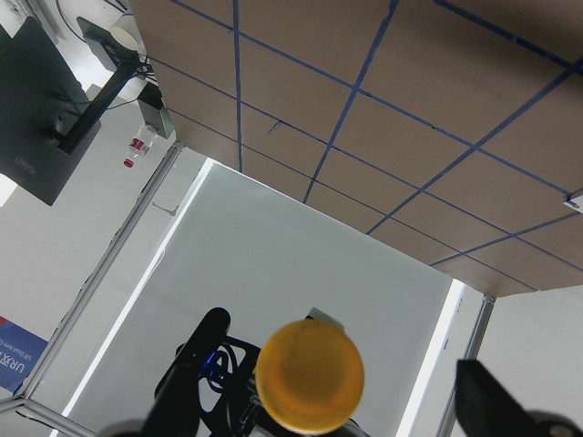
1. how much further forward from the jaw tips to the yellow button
3.9 cm.
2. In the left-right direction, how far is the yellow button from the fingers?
Left 0.4 cm.
